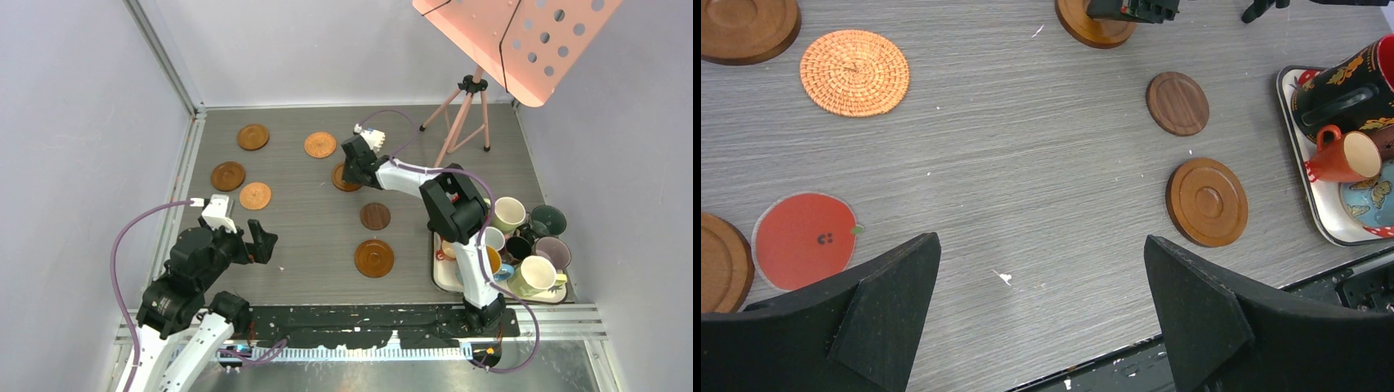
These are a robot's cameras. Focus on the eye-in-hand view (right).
**Question:** Sideways adjustment for the orange fruit-print coaster at (805, 240)?
**Answer:** Left by 8.2 in.

**Question:** Tell me the along-axis distance from the gripper's tips to the orange fruit-print coaster at (805, 240).
**Answer:** Approximately 3.4 in.

